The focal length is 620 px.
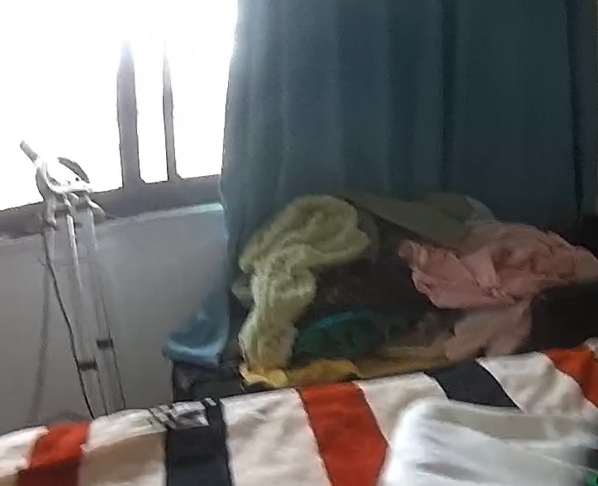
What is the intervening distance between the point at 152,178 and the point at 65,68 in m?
0.522

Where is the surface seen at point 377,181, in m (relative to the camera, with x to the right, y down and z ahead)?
(0.255, -0.205, 2.024)

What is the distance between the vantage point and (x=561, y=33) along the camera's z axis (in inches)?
82.83

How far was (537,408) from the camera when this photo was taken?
83.8 cm

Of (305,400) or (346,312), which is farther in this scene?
(346,312)

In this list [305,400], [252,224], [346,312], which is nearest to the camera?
[305,400]

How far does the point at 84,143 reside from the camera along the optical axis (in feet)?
6.668

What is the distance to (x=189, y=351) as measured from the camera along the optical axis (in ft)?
5.732

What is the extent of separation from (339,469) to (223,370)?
95.3 cm

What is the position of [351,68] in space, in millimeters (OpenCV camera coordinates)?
(151, -576, 1969)

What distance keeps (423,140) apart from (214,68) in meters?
0.760

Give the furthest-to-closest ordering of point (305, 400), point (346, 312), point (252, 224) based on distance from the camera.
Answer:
1. point (252, 224)
2. point (346, 312)
3. point (305, 400)

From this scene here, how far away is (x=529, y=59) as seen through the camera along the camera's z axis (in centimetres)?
209.4

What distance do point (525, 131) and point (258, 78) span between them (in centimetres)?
98.1

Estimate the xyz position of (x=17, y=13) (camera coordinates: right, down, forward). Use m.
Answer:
(-1.030, -0.843, 1.929)

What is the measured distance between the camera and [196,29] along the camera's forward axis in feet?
6.707

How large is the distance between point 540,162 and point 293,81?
3.142ft

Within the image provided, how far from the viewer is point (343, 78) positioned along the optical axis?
196.0cm

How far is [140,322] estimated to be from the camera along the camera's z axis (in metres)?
1.942

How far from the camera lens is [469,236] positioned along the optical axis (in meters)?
1.816

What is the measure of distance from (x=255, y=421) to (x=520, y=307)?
91.1cm

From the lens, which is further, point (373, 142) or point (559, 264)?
point (373, 142)

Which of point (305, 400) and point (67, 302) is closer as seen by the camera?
point (305, 400)
